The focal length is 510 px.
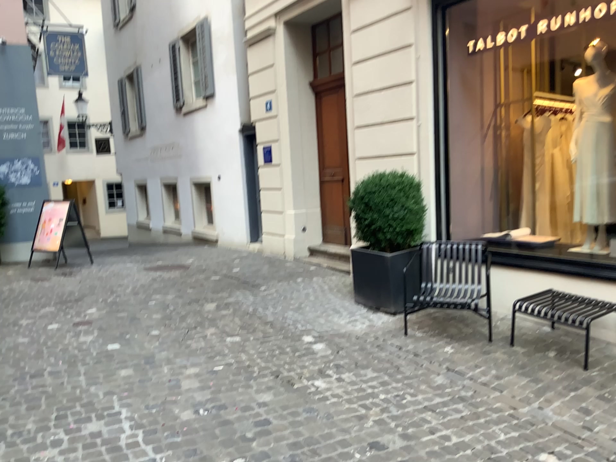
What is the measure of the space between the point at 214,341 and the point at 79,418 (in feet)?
5.42

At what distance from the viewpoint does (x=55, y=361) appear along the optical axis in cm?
405

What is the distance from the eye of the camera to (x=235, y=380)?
12.2ft

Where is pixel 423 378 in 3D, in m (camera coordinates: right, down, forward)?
(0.90, 1.10, 3.82)

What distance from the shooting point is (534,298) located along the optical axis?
4488 mm

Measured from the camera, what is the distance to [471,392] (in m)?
3.56

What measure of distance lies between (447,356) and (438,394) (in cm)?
78

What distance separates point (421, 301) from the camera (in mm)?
4930

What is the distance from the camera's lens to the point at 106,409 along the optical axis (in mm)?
3182

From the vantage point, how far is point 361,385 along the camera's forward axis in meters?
3.68

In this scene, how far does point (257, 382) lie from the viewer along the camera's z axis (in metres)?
3.68

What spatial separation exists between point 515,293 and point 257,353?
2.56 meters

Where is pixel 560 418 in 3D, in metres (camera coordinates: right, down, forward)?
(1.61, 1.17, 3.18)

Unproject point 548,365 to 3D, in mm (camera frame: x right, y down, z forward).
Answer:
(1901, 1040, 3949)

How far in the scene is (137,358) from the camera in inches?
162
